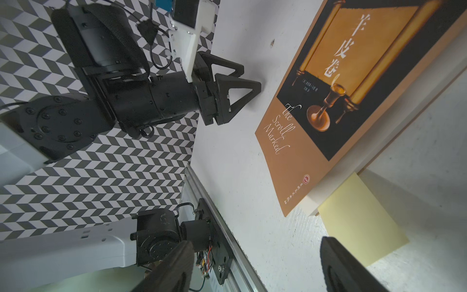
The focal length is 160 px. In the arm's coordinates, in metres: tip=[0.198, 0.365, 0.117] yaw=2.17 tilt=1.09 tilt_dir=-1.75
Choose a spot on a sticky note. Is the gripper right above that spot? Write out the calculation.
Sticky note: pixel (357, 220)
Going straight down, the gripper lands at: (240, 243)
Gap right in the image ≈ 0.024 m
Gap up in the image ≈ 0.004 m
Image right, in the arm's axes = (cos(yaw), sin(yaw)) = (cos(2.17), sin(2.17)) = (-0.564, 0.826)
Image up, in the arm's axes = (-sin(yaw), cos(yaw)) = (-0.826, -0.564)
Move = gap right · image right + gap up · image up = 0.024 · (-0.564, 0.826) + 0.004 · (-0.826, -0.564) = (-0.017, 0.018) m
Target = tip + move = (0.198, 0.365) + (-0.017, 0.018) = (0.181, 0.383) m
Distance to move = √((-0.017)² + 0.018²) = 0.025 m
Lined up (within 0.02 m)? 0.025 ≥ 0.02, so no
